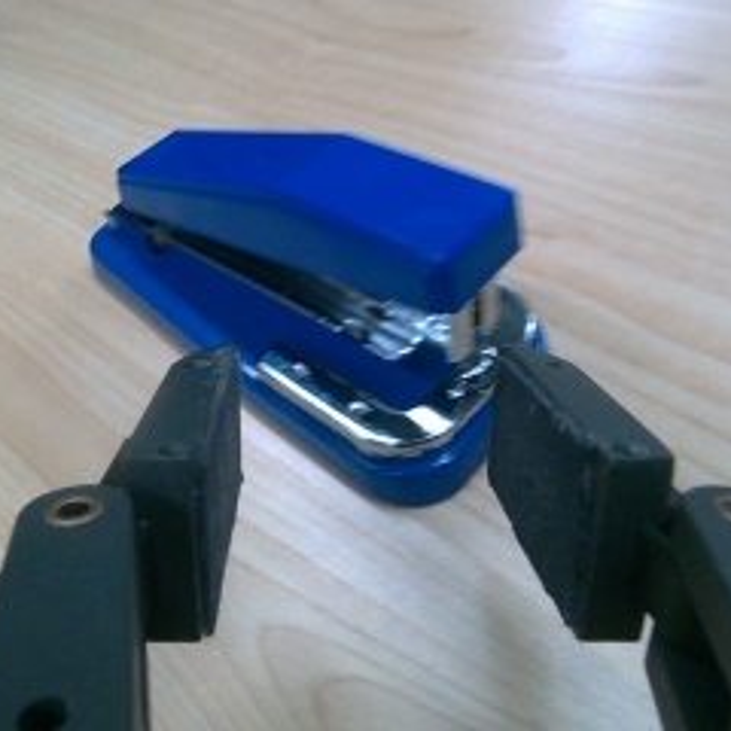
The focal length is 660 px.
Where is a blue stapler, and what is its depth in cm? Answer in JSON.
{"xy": [315, 251], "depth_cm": 12.9}
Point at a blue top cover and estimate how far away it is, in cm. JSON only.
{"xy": [336, 205], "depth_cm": 12.2}
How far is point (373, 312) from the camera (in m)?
0.14
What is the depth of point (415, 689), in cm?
11.8
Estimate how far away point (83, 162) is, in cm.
25.3
